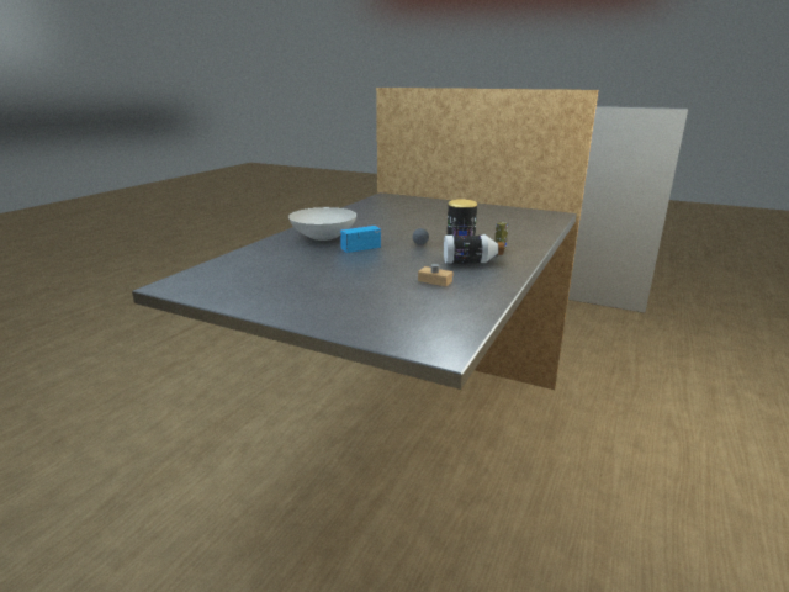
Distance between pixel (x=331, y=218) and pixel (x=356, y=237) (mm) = 220
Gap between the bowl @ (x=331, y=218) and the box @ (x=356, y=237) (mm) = 35
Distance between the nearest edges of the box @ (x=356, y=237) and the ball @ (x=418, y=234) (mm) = 84
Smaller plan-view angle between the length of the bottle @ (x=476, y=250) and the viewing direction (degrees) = 88
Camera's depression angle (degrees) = 23
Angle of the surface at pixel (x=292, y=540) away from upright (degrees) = 90
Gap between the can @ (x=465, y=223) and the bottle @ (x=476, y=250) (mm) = 78
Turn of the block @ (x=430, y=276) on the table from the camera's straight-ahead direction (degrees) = 61
